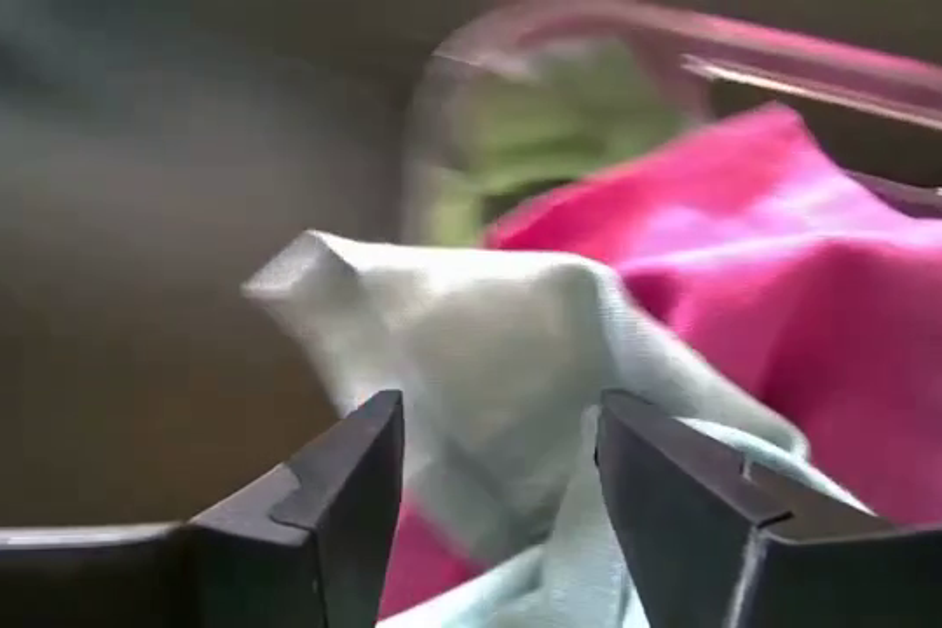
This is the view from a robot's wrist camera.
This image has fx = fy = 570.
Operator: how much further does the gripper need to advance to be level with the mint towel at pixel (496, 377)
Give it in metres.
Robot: 0.016
